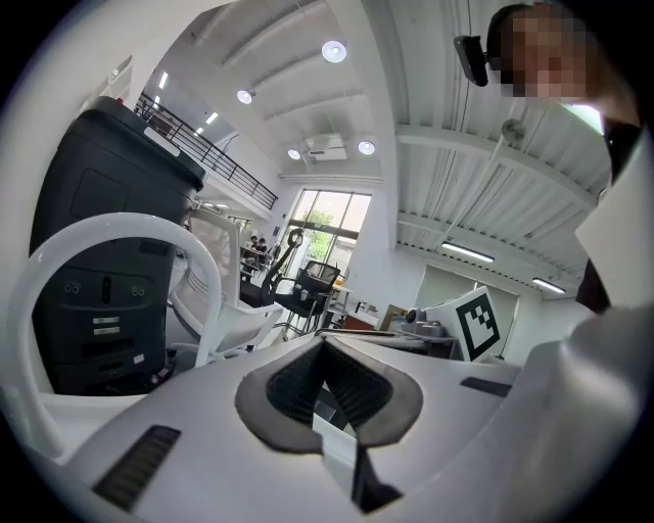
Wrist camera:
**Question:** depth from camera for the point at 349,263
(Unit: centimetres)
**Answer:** 463.1cm.

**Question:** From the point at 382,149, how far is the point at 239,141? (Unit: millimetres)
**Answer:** 5284mm.

